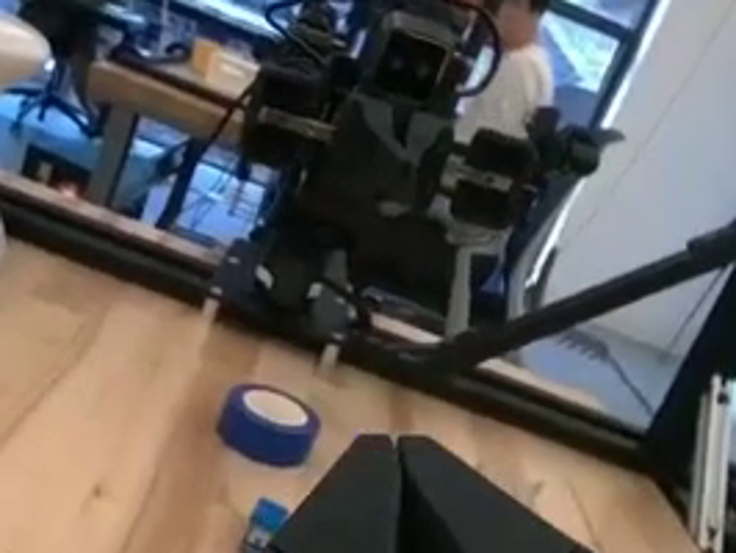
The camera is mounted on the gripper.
The real-world width of the blue tape roll is close to 5.9 centimetres.
